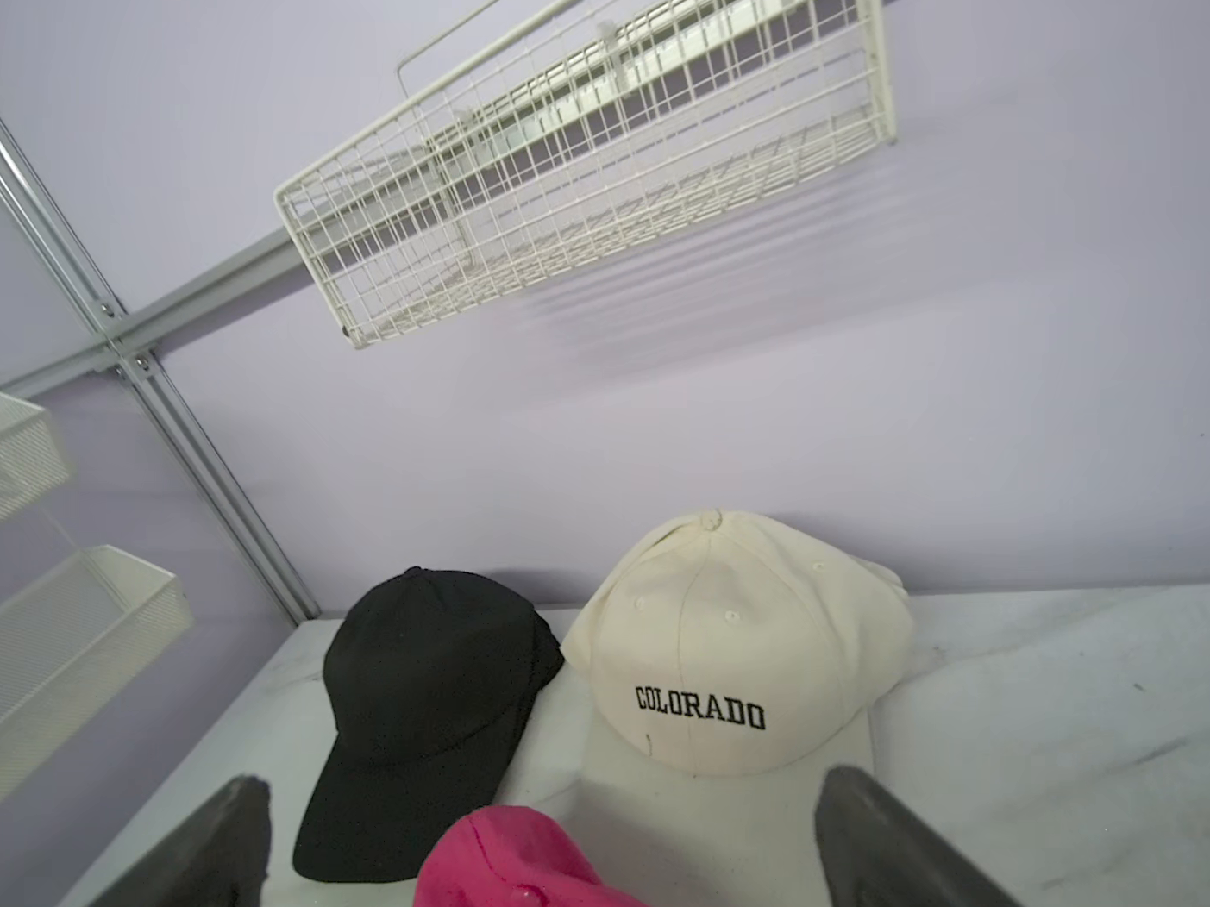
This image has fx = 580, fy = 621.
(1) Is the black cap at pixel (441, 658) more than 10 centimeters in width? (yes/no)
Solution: Yes
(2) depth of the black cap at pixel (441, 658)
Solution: 434 millimeters
